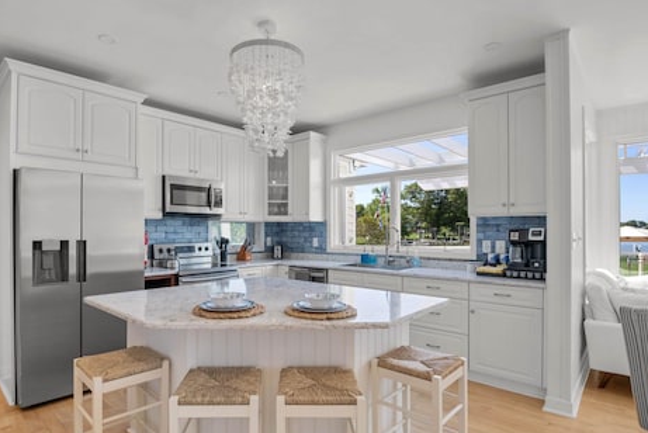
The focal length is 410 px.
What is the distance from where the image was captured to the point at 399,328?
7.86 ft

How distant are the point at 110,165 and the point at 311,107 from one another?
220 cm

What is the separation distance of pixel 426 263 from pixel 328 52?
247 centimetres

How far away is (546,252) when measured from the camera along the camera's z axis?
11.0 ft

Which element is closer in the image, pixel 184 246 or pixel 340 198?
pixel 184 246

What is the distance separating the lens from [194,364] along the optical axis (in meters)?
1.99

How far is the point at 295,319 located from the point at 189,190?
2.88 metres

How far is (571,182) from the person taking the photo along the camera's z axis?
116 inches

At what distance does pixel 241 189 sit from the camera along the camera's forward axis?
500 centimetres

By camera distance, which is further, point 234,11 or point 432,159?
point 432,159

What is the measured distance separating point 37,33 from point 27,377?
2400 mm

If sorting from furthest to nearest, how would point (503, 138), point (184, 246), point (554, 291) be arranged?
point (184, 246) > point (503, 138) > point (554, 291)

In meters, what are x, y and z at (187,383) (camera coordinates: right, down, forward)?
(-0.62, 0.75, 1.76)

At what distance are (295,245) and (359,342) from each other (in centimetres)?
368

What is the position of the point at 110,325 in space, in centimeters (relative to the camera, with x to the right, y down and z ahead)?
(-175, 89, 315)

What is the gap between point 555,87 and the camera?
9.88 ft

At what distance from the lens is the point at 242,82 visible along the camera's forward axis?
2.39m

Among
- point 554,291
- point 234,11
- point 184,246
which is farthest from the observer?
point 184,246

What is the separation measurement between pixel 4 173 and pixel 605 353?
4.86m

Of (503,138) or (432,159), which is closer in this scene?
(503,138)

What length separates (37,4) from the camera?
91.8 inches

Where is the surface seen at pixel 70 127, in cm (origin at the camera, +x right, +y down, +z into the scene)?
(-202, -71, 309)

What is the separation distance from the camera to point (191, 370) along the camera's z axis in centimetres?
191
